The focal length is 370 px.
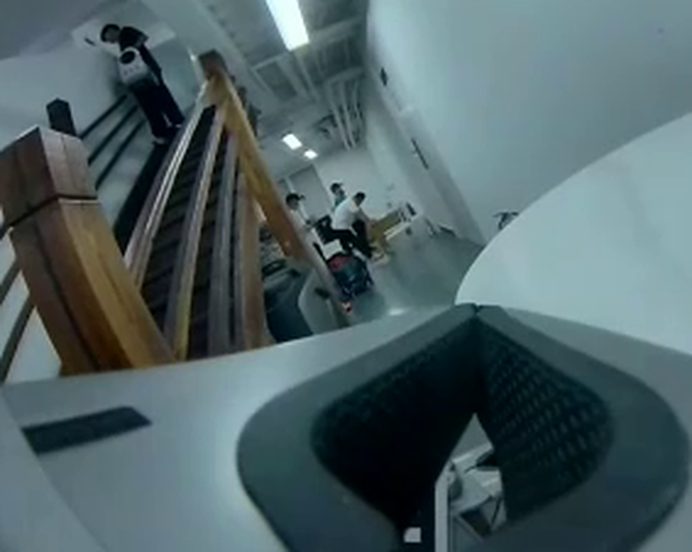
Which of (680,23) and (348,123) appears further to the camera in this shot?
(348,123)

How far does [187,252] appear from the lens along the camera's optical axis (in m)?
1.268

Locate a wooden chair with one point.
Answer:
(72, 223)

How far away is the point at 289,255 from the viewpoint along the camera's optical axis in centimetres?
279.1

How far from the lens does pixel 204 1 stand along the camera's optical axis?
7.267 ft

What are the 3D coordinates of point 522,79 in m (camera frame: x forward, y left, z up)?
(1.043, -0.583, 0.661)

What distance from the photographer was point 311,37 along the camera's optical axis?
2.975 metres

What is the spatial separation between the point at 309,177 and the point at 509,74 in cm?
422.9

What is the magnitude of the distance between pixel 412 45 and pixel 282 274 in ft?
5.181

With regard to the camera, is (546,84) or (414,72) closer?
(546,84)

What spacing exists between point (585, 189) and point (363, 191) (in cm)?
482.7

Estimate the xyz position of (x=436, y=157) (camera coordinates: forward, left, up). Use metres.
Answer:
(2.922, -0.719, 0.960)

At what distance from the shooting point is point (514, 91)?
1.146m

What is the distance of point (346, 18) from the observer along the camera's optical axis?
3.018 metres

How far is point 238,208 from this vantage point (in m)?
2.218

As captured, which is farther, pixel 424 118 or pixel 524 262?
pixel 424 118

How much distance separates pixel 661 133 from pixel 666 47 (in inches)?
10.68

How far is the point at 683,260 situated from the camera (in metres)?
0.179
